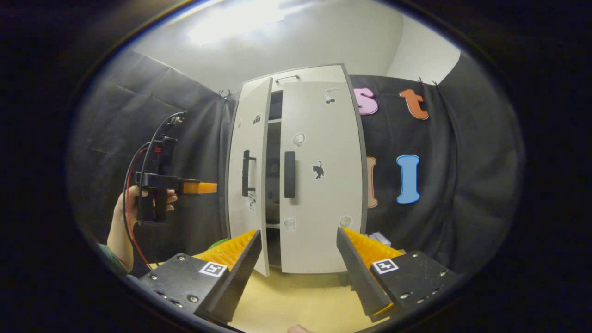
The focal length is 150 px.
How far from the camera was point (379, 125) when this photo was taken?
2.466 ft

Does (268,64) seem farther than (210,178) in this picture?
Yes

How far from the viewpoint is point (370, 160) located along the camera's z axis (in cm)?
75.5

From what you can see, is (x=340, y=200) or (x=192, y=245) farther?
(x=192, y=245)

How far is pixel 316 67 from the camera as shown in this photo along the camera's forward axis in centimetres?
56.1

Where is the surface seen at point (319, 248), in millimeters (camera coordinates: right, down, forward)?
(74, 289, 415)

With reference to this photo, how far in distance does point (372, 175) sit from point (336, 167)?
16.86 inches

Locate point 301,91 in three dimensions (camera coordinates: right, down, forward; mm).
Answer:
(19, -358, 514)

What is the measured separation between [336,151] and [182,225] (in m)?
0.979

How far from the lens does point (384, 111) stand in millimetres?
743

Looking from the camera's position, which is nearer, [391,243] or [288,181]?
[288,181]

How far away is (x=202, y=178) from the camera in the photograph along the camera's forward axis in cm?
80.8

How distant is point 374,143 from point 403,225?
23.25 inches

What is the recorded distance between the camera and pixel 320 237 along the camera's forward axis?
42.2 centimetres

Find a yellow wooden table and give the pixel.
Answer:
(296, 300)

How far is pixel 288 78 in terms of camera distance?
58.5 centimetres

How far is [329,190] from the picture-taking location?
0.439 metres

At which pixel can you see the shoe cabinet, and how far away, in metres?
(296, 170), 0.475 metres

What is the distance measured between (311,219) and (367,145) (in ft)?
1.945
